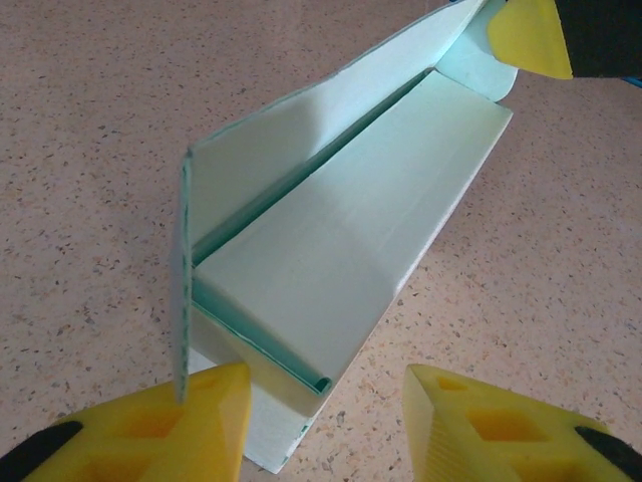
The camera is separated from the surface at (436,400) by 71 millimetres.
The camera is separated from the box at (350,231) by 103 millimetres.
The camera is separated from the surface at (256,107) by 301 millimetres.
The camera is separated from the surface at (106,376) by 164 millimetres.
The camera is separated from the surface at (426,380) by 80 millimetres.
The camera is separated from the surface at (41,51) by 290 millimetres.
